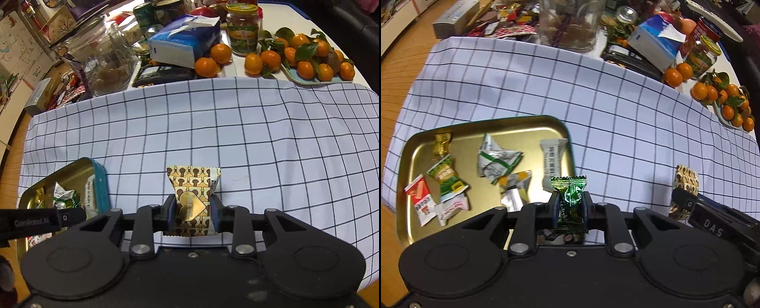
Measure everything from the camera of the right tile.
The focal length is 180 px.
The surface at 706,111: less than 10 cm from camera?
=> No.
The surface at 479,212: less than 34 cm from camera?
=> Yes.
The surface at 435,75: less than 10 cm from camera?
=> No.
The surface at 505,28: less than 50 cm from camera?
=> Yes.
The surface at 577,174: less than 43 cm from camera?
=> Yes.
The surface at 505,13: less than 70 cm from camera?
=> Yes.
